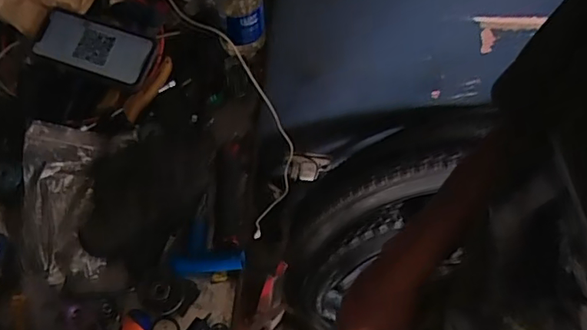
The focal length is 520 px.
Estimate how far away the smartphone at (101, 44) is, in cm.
63.7
